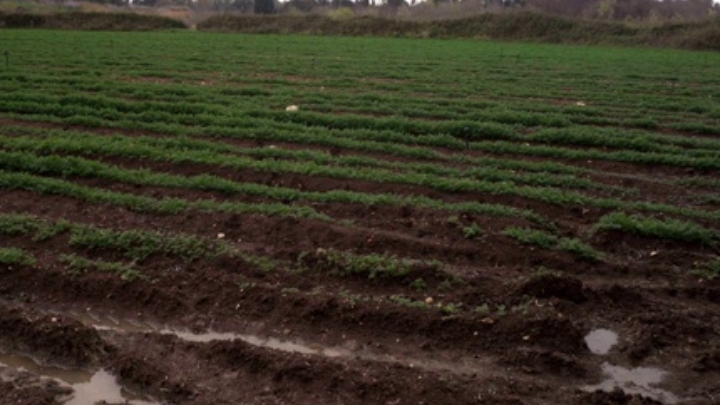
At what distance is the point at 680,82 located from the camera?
2484 centimetres

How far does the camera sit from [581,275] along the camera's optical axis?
7647mm

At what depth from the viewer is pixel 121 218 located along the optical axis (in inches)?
332

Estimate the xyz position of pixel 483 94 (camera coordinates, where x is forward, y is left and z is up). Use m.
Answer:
(19.68, -3.55, 3.15)

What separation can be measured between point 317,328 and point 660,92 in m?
18.9

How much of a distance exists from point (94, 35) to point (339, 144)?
3674 centimetres

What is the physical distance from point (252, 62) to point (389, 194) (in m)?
18.9

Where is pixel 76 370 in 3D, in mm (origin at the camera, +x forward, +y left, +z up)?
(5379, 2356, -1397)

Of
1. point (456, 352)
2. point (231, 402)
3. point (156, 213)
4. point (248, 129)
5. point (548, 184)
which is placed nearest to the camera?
point (231, 402)

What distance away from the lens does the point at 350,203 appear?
9.27 meters

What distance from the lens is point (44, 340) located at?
5.63 meters

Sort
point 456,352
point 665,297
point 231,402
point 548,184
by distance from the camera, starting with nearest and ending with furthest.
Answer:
point 231,402 → point 456,352 → point 665,297 → point 548,184

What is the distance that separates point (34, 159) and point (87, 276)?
4545mm

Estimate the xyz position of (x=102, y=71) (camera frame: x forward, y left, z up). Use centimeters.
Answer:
(2216, 879, 450)

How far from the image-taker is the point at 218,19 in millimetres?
60632

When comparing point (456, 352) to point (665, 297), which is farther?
point (665, 297)

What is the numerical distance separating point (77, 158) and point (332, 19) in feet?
165

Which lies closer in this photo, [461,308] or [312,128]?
[461,308]

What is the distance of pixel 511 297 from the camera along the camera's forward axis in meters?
6.68

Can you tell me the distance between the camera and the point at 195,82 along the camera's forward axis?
2026 cm

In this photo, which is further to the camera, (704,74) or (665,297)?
(704,74)

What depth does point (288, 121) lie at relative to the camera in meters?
14.5

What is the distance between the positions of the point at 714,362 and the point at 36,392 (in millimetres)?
5514
